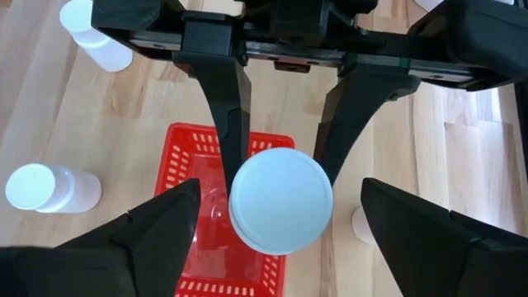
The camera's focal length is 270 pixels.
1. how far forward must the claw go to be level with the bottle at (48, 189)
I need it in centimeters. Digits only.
8.4
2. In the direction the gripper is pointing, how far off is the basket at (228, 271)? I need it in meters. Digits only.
0.107
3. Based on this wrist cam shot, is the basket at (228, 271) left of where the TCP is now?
Yes.
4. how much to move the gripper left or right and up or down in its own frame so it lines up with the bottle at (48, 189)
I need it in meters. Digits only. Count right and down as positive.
(-0.175, 0.046)
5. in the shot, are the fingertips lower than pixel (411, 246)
No.
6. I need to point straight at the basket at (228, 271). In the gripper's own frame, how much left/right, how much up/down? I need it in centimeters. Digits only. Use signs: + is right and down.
(-4.4, 14.9)
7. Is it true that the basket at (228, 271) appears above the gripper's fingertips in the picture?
No.
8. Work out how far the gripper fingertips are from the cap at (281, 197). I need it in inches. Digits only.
0.7
